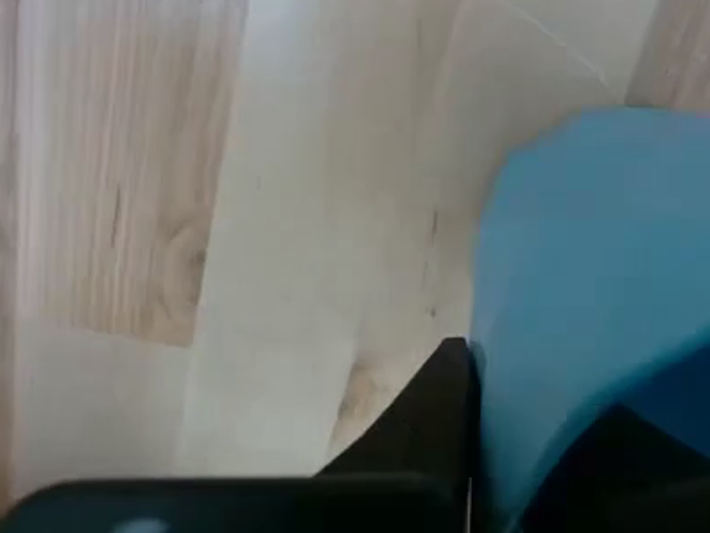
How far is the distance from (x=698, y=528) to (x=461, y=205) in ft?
0.372

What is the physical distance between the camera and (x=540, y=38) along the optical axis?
0.127 metres

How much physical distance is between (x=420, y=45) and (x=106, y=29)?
6.6 centimetres

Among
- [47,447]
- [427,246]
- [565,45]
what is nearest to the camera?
[565,45]

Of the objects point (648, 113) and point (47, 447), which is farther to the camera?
point (47, 447)

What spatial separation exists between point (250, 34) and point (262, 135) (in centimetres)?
2.2

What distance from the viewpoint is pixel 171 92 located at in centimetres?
13.3

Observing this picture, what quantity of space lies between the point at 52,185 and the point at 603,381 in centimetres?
12.8

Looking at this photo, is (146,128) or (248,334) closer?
(146,128)

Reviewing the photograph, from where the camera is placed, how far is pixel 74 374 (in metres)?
0.164

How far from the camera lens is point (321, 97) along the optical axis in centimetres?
13.3

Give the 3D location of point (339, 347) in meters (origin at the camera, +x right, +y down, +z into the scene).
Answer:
(-0.004, 0.022, 0.161)

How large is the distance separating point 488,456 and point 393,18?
94mm

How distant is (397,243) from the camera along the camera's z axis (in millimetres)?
148

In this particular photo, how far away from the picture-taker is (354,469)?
60mm

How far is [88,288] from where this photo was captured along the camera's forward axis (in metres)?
0.153

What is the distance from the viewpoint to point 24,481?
180 mm

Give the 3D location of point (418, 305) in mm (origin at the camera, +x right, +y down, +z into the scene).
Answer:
(17, 11, 156)

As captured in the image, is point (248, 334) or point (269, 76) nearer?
point (269, 76)

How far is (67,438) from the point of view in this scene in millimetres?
173

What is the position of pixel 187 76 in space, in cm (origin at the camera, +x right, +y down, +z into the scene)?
(-3.6, -4.1, 13.1)

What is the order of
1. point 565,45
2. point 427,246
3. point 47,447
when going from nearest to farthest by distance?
point 565,45
point 427,246
point 47,447
